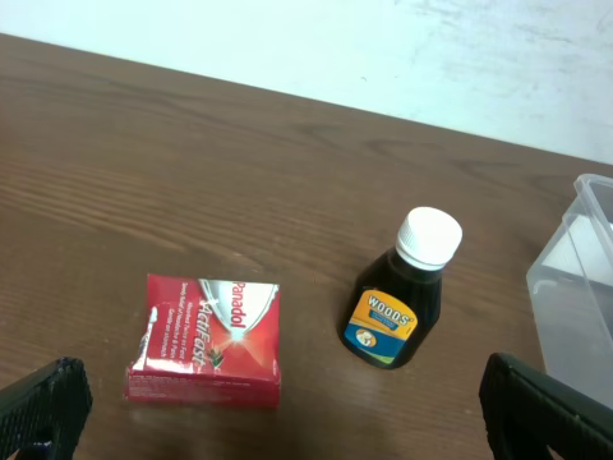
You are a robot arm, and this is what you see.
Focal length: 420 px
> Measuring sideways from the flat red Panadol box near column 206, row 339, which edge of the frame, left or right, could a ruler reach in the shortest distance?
left
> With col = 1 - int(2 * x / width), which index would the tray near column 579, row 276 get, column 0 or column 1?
column 0
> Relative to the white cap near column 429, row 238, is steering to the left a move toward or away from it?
away from
